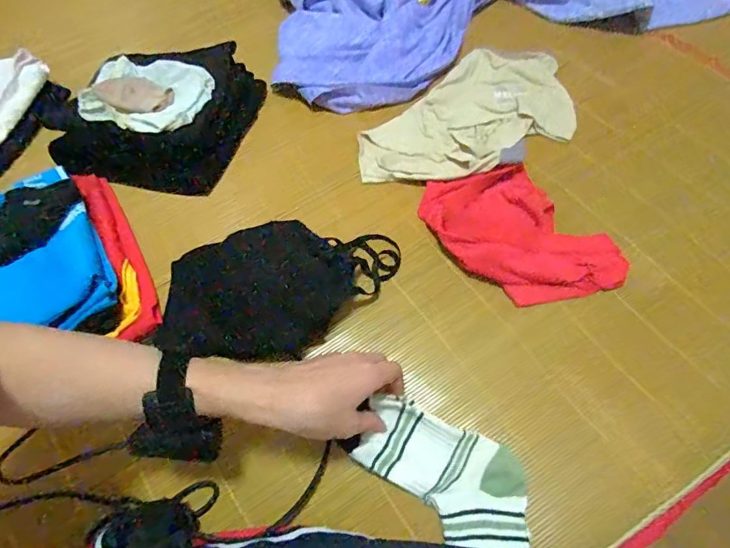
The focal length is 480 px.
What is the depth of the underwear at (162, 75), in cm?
66.5
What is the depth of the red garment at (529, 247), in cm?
56.6
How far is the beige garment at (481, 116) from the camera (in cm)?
66.1
